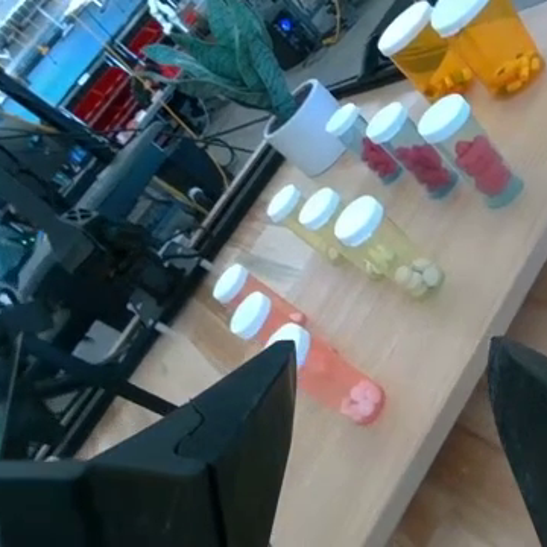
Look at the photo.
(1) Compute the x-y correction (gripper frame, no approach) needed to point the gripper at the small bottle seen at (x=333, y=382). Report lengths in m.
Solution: left by 0.017 m / down by 0.075 m
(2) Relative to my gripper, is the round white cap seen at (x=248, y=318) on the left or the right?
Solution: left
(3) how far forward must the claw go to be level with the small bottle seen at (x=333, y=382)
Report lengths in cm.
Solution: 10.9 cm
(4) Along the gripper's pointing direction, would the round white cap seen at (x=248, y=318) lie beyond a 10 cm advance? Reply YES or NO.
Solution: YES
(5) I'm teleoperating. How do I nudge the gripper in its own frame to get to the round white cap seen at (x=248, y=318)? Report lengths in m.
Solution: left by 0.064 m / down by 0.058 m / forward by 0.145 m
